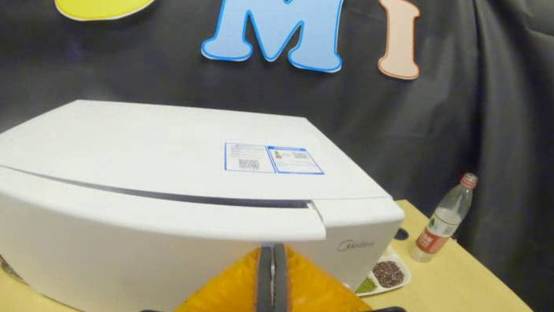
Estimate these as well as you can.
The spot at pixel (71, 64) is how far from the camera? (in cm)
39.6

What's the range from the camera to the spot at pixel (296, 152)? (in cm)
27.6

Estimate depth: the microwave oven at pixel (144, 195). (in cm)
15.9

Say how far the spot at pixel (71, 64) is from the microwave oven at pixel (144, 195). (in cm)
51.2

Depth reading at the spot at pixel (153, 166)? (in cm)
19.4

What's the camera depth reading for the spot at pixel (168, 231)? (in cm)
14.0

